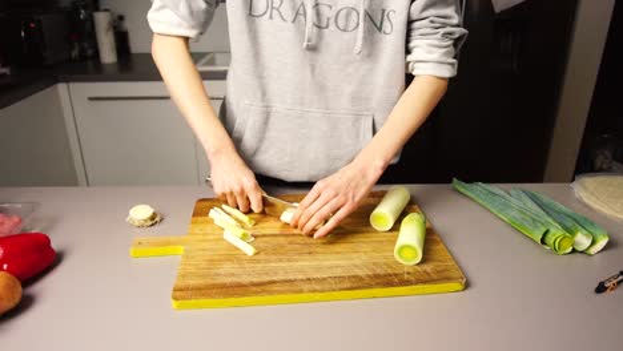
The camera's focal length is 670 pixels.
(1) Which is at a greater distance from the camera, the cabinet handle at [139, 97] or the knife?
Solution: the cabinet handle
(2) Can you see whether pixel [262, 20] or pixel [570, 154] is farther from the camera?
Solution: pixel [570, 154]
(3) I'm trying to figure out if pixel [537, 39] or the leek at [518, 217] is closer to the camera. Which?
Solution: the leek at [518, 217]
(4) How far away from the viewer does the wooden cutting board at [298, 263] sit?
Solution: 0.94 m
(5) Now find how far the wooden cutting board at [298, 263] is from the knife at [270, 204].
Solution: 0.15 m
